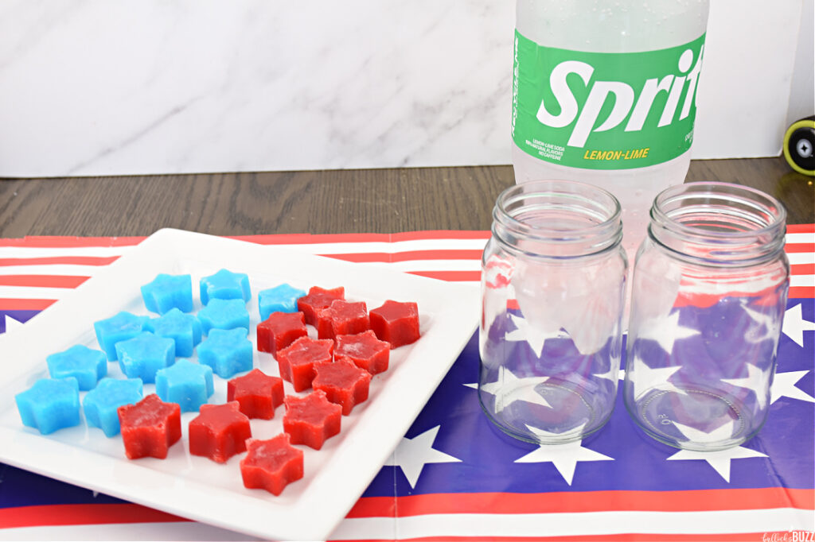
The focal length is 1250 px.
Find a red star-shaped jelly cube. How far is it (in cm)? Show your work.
Location: (149, 427)
Opposite edges: (125, 450), (176, 403)
Size in the image = sqrt((176 - 125)^2 + (450 - 403)^2) = 69 px
True size: about 3.6 cm
Depth = focal length * true size / size in the image = 1250 * 3.6 / 69 = 65.2 cm
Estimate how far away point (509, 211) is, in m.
0.668
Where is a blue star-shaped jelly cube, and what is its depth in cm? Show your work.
Location: (49, 404)
Opposite edges: (20, 412), (78, 396)
Size in the image = sqrt((78 - 20)^2 + (412 - 396)^2) = 60 px
True size: about 3.3 cm
Depth = focal length * true size / size in the image = 1250 * 3.3 / 60 = 68.8 cm
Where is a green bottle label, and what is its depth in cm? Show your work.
Location: (605, 105)
Opposite edges: (513, 105), (694, 103)
Size in the image = sqrt((694 - 513)^2 + (105 - 103)^2) = 181 px
True size: about 10.1 cm
Depth = focal length * true size / size in the image = 1250 * 10.1 / 181 = 69.8 cm
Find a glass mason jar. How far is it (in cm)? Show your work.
Location: (707, 314)
Opposite edges: (689, 448), (723, 184)
Size in the image = sqrt((723 - 689)^2 + (448 - 184)^2) = 266 px
True size: about 14.6 cm
Depth = focal length * true size / size in the image = 1250 * 14.6 / 266 = 68.6 cm
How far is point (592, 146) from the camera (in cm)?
69.6
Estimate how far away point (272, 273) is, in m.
0.821
